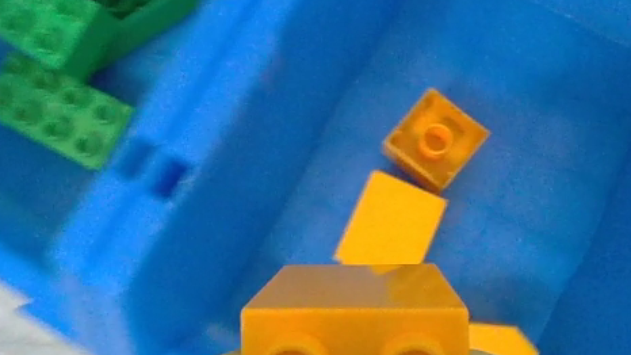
**Question:** Tell me which way the yellow lego near <436, 140> should move sideways to be centred in the frame.
**Answer:** left

**Question:** Is the yellow lego near <436, 140> too big across to fit between gripper fingers set to 50 mm? Return a boolean.
**Answer:** false

